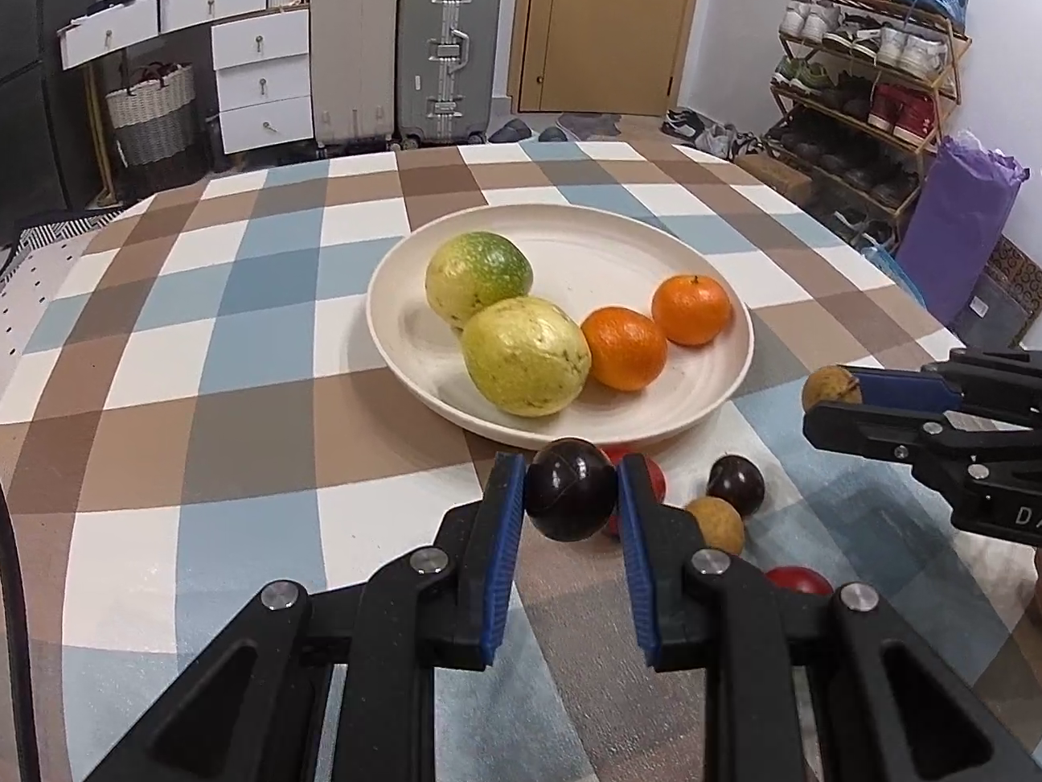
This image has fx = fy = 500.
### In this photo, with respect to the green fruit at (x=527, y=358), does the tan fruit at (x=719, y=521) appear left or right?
Right

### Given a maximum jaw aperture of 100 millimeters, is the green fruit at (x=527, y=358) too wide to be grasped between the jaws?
No

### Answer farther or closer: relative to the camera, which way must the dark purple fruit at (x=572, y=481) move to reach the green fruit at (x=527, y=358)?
Farther

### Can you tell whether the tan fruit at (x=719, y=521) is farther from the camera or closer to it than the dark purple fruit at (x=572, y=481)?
Farther

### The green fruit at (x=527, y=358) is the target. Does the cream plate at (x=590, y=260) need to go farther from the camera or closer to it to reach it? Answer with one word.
Closer

